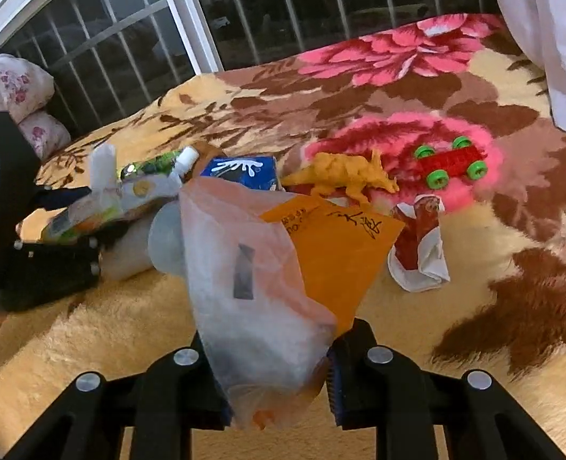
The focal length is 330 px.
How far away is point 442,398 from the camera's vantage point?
67 mm

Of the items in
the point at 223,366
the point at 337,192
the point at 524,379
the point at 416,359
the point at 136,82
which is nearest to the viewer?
the point at 223,366

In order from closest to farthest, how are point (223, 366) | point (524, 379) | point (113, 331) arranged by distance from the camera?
point (223, 366), point (524, 379), point (113, 331)

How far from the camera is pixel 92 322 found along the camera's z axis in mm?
237

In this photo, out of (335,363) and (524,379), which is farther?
(524,379)

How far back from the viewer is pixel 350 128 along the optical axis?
0.356m

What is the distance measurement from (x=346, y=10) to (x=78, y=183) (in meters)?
0.641

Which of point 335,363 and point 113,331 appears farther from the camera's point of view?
point 113,331

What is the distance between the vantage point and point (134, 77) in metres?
0.756

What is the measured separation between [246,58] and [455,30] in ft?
1.551

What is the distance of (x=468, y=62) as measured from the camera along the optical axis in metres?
0.388

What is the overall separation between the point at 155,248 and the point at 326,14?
63.2 cm

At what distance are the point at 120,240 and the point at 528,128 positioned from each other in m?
0.427

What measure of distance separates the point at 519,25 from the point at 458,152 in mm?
256

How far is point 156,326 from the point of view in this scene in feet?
0.744

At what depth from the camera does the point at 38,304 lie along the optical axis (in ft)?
0.558

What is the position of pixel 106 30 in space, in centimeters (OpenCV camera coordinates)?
(-46.8, -52.1, 65.5)

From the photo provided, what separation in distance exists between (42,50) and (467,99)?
3.607 feet

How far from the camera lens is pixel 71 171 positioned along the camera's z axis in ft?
1.762

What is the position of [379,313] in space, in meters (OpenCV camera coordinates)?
(0.057, 0.050, 0.185)

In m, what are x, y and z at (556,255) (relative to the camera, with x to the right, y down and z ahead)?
(0.180, 0.019, 0.160)

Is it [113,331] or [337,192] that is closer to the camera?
[113,331]

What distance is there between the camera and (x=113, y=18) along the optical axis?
63.1 cm
